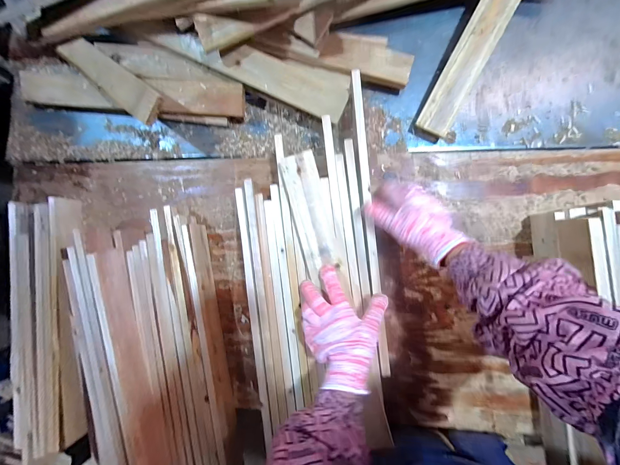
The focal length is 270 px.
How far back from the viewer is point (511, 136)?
0.514 m

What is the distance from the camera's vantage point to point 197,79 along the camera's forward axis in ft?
1.796

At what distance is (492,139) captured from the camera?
51.8 cm

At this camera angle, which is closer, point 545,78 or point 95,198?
point 545,78

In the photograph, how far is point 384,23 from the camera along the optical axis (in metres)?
0.557

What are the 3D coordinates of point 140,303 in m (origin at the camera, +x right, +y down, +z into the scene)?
(-0.321, 0.134, 0.513)

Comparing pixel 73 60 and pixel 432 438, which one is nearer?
pixel 432 438

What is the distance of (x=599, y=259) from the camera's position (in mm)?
367

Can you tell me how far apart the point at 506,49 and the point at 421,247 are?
1.491 feet

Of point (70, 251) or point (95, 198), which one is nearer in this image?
point (70, 251)

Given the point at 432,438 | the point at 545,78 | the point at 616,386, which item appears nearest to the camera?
the point at 616,386

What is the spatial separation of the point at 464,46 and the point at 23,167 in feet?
3.165

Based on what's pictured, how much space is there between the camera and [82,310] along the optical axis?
1.516 ft

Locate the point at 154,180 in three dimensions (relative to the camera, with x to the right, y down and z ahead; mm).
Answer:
(-334, -112, 583)

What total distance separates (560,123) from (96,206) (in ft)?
3.122

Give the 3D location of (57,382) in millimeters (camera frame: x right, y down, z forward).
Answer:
(-499, 295, 536)

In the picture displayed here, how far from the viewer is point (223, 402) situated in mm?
510

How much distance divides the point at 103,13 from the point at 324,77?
1.463ft

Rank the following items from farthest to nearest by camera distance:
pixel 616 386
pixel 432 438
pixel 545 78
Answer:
pixel 545 78
pixel 432 438
pixel 616 386

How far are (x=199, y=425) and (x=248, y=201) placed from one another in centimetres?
41.9

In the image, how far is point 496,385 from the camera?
1.575 ft

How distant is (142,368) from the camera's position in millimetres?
496

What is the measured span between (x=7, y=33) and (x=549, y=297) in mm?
1192
